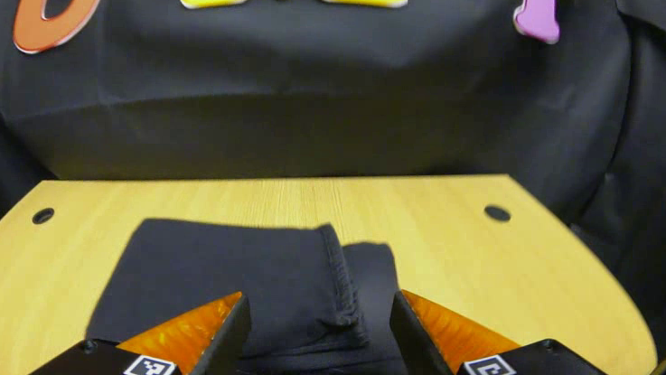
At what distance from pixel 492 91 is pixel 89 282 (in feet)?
2.525

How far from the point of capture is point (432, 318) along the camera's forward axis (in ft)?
0.363

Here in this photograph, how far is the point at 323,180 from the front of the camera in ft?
1.818

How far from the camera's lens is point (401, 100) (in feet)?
1.584

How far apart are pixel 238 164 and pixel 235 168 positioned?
1.2 centimetres

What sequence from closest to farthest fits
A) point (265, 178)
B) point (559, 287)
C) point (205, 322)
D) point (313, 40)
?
point (205, 322) → point (559, 287) → point (313, 40) → point (265, 178)

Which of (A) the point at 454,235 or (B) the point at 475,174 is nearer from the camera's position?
(A) the point at 454,235

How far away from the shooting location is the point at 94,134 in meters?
0.432

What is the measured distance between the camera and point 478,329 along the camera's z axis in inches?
3.82

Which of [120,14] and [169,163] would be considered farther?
[169,163]

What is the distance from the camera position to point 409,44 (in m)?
0.422

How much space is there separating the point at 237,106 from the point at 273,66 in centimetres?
9.9

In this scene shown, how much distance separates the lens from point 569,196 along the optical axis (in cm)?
62.7

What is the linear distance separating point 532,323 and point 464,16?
1.805 ft

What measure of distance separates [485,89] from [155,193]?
68.3 centimetres

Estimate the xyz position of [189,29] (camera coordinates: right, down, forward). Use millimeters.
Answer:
(-232, -291, 360)

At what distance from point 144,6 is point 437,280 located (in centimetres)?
65.3

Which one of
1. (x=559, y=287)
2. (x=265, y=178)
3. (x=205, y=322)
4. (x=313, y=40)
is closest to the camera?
(x=205, y=322)

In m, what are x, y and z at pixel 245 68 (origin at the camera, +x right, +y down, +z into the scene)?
(-0.142, -0.221, 0.419)

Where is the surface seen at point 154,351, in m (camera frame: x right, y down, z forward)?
(-0.066, 0.070, 0.076)

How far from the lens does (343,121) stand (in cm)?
49.9

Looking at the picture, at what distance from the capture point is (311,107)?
47.7 cm

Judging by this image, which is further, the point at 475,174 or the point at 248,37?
the point at 475,174
